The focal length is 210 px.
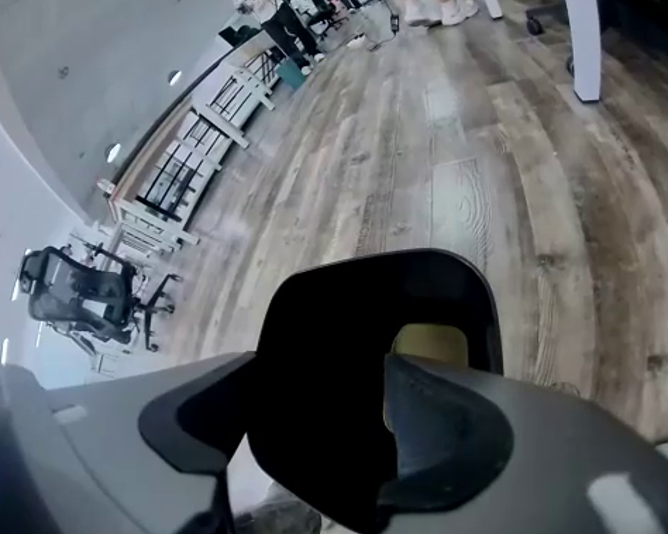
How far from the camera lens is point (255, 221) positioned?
99.1 cm

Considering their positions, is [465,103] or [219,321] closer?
[465,103]

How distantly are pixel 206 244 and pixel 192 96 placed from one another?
4.547ft

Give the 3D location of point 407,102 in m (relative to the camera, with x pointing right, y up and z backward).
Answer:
(0.280, 0.596, -0.638)

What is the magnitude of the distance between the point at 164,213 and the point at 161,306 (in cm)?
121.2

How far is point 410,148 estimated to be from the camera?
1.806 feet

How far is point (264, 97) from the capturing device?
1870mm

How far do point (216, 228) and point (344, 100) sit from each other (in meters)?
1.184

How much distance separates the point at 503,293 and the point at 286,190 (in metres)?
0.876

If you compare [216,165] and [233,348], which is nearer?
[233,348]

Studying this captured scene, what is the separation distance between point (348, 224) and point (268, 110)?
8.259 feet

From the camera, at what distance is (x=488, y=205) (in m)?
0.370

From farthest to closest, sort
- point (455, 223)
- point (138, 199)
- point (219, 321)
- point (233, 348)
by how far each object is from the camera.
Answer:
1. point (138, 199)
2. point (219, 321)
3. point (233, 348)
4. point (455, 223)

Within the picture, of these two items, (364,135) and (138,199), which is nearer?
(364,135)

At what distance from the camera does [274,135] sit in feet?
4.736

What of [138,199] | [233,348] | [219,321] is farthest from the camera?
[138,199]

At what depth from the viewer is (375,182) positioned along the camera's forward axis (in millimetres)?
588

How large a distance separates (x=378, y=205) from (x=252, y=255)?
577 millimetres

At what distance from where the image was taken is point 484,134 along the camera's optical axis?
0.417 m

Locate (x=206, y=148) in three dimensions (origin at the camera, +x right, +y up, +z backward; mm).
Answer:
(-1663, 1546, -2284)

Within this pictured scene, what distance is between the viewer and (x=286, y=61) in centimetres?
154.2

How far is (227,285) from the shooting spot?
919mm

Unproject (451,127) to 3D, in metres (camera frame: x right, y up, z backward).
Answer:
(0.332, 0.380, -0.486)
